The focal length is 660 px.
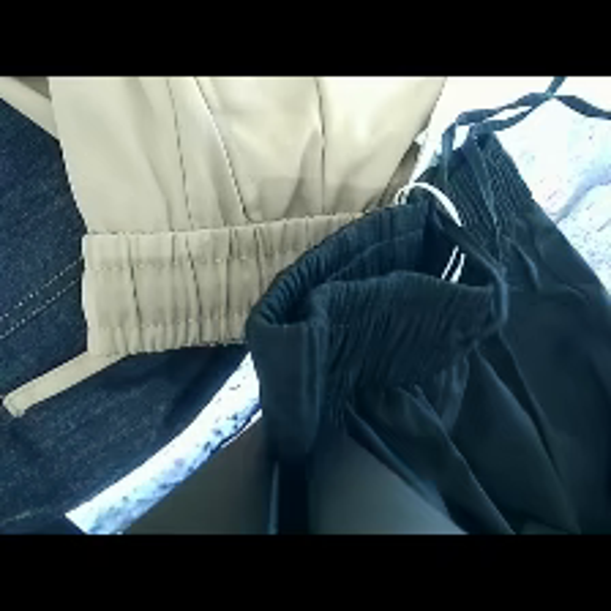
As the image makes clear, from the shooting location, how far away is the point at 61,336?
299mm

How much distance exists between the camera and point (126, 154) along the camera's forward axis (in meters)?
0.27

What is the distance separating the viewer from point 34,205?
0.963ft

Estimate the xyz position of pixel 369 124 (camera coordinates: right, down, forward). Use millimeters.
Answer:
(40, -90, 307)

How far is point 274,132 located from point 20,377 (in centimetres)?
16.1

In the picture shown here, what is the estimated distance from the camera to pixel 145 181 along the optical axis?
0.906ft

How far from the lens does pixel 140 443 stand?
0.32 meters

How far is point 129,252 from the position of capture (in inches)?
11.01

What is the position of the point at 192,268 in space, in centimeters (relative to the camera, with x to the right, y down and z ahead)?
(-4.1, -2.1, 28.8)

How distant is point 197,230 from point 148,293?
0.114ft

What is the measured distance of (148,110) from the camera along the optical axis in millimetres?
272

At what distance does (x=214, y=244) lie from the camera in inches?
11.34

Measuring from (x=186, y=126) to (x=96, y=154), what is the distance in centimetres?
3.9

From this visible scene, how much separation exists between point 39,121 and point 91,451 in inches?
6.00

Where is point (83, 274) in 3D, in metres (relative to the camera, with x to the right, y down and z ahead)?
(-0.091, -0.019, 0.295)

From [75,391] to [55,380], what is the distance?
0.01m

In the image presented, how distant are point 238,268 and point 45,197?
92 millimetres

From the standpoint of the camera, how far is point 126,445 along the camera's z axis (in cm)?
31.7
